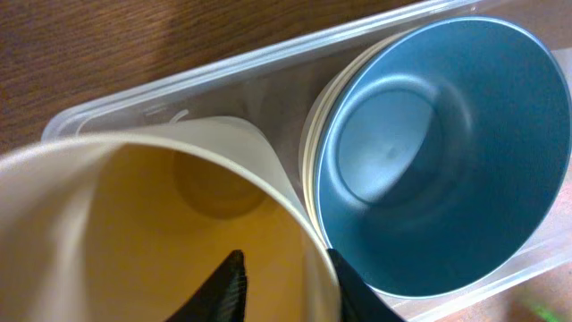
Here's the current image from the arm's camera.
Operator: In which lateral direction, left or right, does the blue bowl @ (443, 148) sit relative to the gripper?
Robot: right
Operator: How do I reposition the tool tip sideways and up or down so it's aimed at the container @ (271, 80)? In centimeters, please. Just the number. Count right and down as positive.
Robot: (-1.2, -3.0)
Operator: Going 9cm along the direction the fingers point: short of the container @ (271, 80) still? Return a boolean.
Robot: true
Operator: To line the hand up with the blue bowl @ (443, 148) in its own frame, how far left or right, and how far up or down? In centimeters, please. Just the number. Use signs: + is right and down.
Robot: (12.8, 2.1)
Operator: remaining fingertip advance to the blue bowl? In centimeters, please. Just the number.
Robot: 14.5
